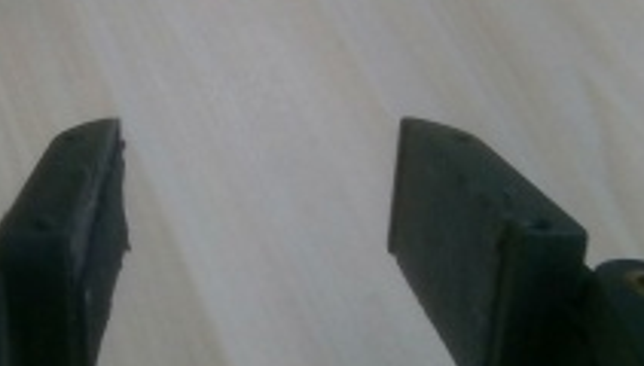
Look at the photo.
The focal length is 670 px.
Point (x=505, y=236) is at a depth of 0.077 m.
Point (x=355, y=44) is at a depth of 0.235 m.
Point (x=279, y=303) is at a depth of 0.200 m.
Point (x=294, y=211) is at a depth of 0.210 m.
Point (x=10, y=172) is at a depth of 0.197 m.
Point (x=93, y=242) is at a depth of 0.075 m.
